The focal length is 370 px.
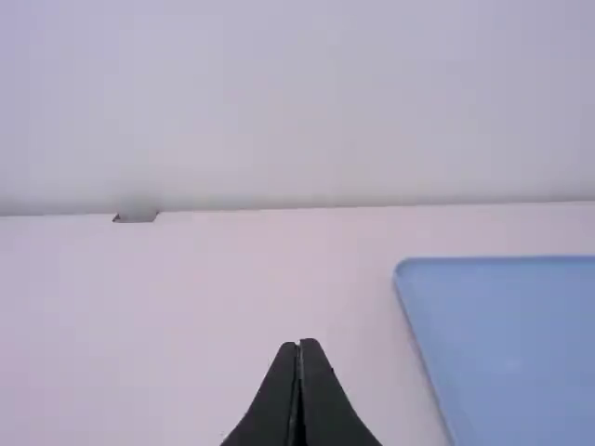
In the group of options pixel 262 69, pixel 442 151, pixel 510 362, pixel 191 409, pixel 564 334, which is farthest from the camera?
pixel 442 151

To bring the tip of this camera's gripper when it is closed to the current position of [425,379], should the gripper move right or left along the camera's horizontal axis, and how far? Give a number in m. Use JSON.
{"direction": "right", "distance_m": 0.108}

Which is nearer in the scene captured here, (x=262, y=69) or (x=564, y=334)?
(x=564, y=334)

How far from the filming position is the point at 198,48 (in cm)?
48.4

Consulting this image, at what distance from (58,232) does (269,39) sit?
40.6cm

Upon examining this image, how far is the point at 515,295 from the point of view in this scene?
15.50 inches

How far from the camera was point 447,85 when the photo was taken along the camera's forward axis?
51.5 cm

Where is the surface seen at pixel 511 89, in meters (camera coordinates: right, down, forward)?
(0.307, -0.198, 0.519)

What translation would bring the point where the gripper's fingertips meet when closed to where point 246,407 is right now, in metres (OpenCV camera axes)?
(-0.042, 0.110, 0.197)

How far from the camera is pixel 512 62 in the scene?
501 mm

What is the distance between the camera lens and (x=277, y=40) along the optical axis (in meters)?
0.481

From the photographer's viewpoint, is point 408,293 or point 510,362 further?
point 408,293

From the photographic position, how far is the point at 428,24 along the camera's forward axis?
18.70 inches

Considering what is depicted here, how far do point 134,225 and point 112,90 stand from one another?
0.193 metres

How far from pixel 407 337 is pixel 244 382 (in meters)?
0.159

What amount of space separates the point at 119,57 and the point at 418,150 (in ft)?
1.471

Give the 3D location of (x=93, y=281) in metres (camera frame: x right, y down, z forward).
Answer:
(-0.244, 0.064, 0.430)

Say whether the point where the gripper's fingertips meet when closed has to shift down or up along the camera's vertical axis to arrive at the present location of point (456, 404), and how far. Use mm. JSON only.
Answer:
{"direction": "down", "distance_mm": 106}

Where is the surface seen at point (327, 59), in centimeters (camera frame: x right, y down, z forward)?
(4.0, -22.8, 49.5)

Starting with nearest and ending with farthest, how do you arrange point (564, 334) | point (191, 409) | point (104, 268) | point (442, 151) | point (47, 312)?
point (191, 409) → point (564, 334) → point (47, 312) → point (104, 268) → point (442, 151)

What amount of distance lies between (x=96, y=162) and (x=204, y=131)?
0.181 m

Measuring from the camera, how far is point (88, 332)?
1.185ft

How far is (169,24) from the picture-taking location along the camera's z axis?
1.536 ft

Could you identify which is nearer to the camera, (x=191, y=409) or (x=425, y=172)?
(x=191, y=409)

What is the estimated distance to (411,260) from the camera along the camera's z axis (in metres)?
0.440

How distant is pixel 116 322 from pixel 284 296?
0.176 metres

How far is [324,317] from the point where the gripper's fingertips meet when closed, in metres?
0.287
